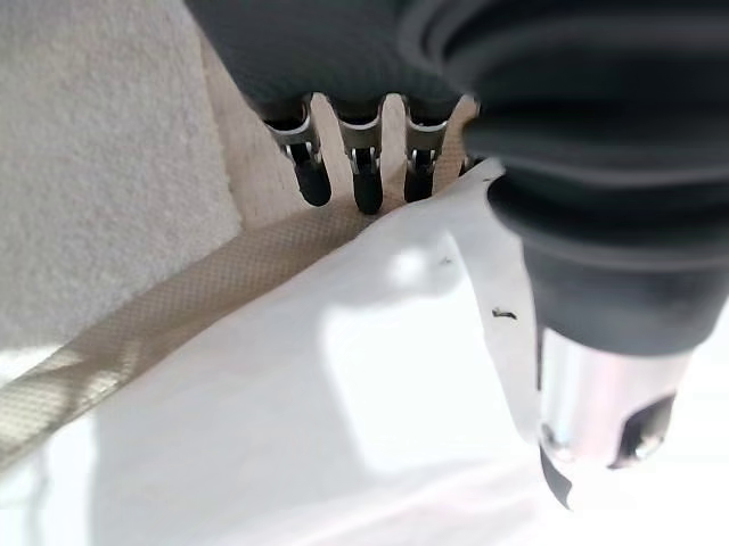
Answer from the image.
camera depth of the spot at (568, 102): 9.2 cm.
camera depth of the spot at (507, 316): 16.9 cm.
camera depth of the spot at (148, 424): 19.6 cm.
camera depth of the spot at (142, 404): 18.8 cm.
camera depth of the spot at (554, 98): 9.4 cm.
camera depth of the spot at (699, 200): 9.8 cm.
